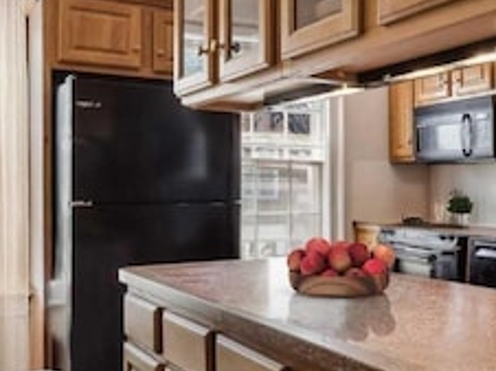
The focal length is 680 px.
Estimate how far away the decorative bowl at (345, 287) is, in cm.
189.1
